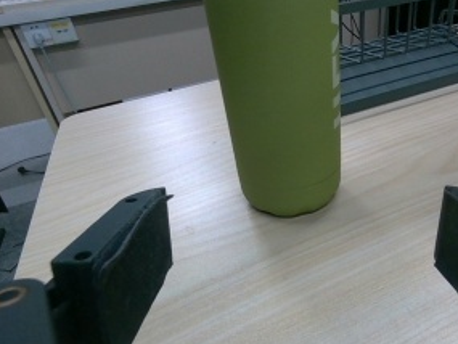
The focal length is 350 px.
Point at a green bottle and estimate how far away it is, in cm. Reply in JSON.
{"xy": [272, 23], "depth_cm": 16.5}
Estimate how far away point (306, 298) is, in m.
0.178
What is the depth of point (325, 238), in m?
0.212
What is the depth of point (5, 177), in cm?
174.8
